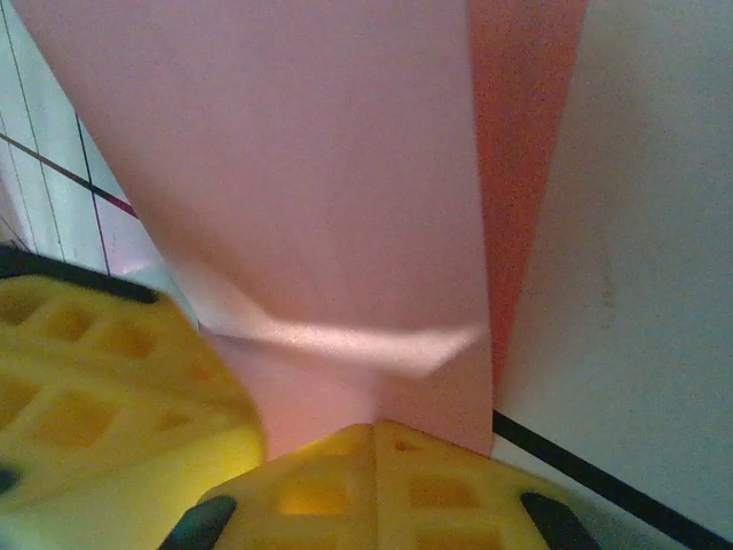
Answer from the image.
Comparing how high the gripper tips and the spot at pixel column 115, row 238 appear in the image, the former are lower.
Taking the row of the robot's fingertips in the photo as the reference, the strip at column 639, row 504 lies below it.
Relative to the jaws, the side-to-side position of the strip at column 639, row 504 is 3.1 centimeters right.
